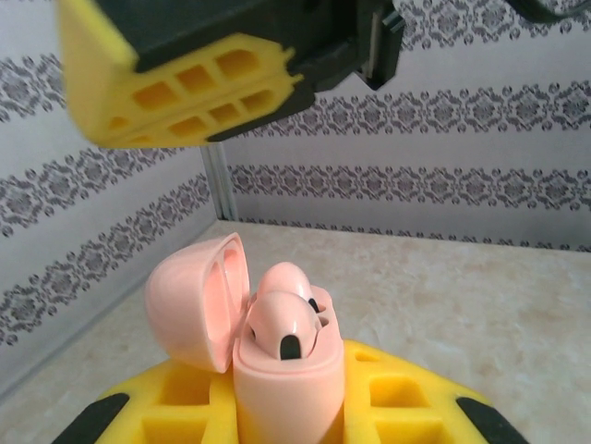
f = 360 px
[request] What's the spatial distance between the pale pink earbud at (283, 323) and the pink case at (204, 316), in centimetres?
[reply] 1.4
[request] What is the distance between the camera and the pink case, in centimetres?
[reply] 6.1
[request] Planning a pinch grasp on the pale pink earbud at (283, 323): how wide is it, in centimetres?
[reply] 1.3
